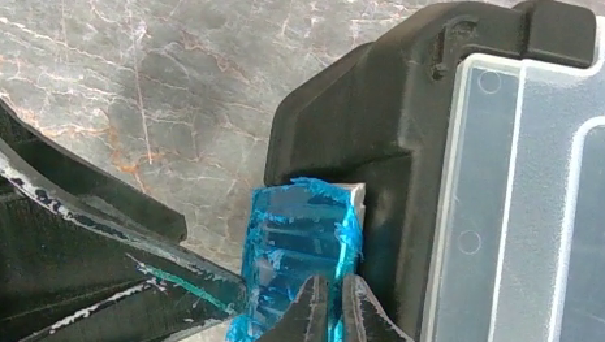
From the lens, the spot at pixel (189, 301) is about 0.180 meters away.
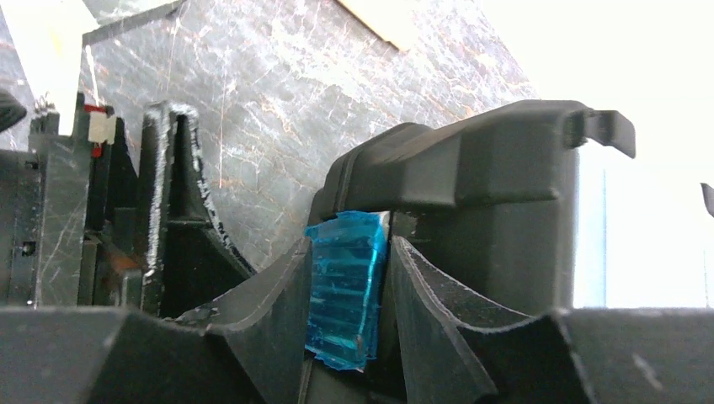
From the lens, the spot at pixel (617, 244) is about 0.146 meters away.
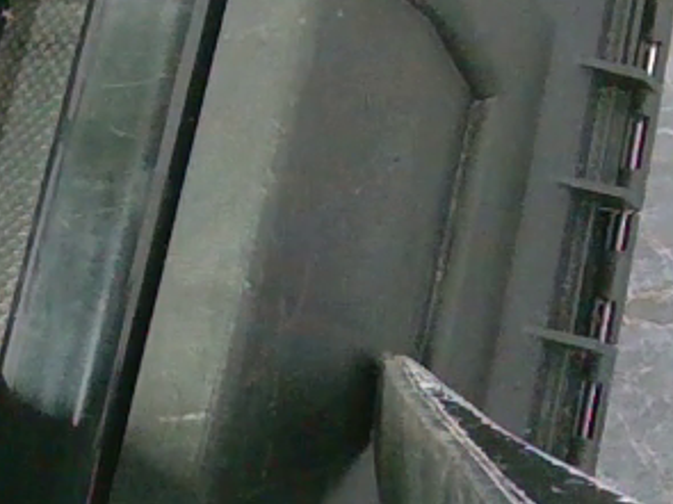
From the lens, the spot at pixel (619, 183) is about 0.182 meters away.
